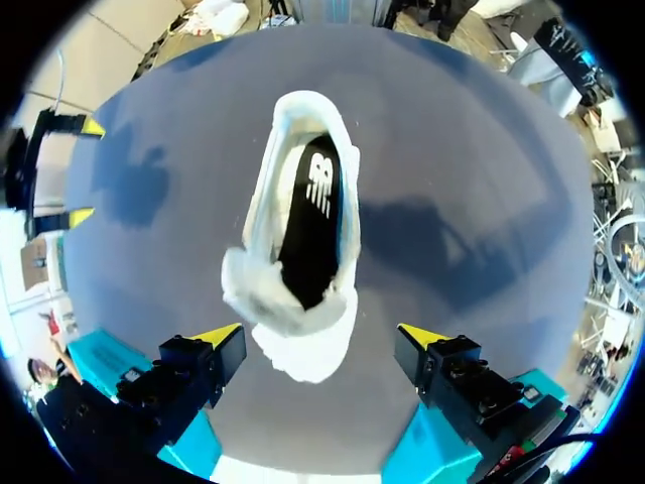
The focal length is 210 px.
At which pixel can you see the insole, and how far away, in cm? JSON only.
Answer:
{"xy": [314, 216], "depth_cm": 19.5}

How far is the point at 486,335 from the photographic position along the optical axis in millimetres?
242

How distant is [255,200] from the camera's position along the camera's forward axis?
15.3 centimetres

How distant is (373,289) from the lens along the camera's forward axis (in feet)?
0.81

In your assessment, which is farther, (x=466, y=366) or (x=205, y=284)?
(x=205, y=284)

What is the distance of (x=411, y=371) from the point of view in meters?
0.08

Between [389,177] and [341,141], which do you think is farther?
[389,177]

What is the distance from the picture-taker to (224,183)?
245 millimetres

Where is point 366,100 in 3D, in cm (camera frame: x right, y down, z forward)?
(5.9, -19.0, 22.4)

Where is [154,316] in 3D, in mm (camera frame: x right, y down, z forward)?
(-291, 121, 275)

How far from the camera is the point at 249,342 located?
0.26m

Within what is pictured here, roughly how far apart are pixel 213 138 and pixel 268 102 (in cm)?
9.1

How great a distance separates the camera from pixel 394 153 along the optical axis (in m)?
0.23

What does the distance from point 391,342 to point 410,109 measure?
12.26 inches

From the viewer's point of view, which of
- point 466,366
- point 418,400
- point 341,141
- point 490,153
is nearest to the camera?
point 466,366

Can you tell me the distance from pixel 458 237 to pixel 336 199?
0.17m

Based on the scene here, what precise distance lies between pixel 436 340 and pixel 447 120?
28.7 cm

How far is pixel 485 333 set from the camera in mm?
242
